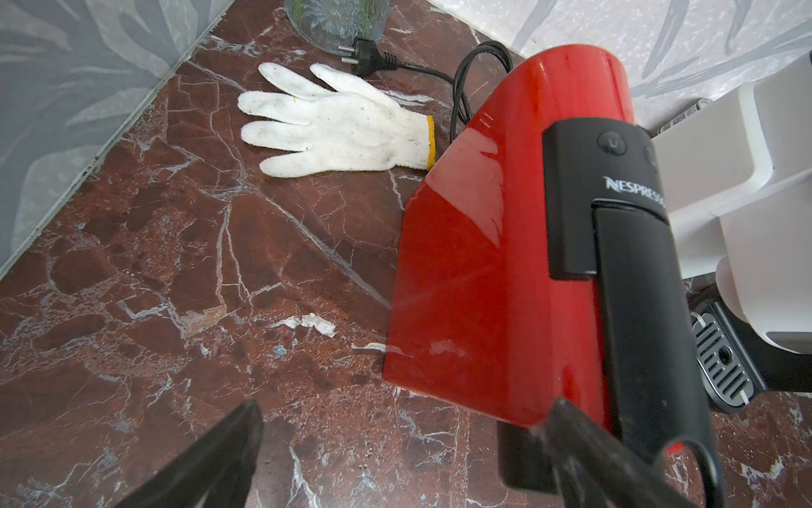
For alignment with the white work glove, the direction of travel is left.
For alignment with the red machine at (539, 309), the direction of travel is right.
The fingertips would draw level with the white work glove after a forward move of 0.276 meters.
Looking down the gripper's axis, the fingertips are behind the red machine at (539, 309) by 0.031 meters.
Seen from the wrist camera, the white work glove sits off the gripper axis vertically, at 0.059 meters up.
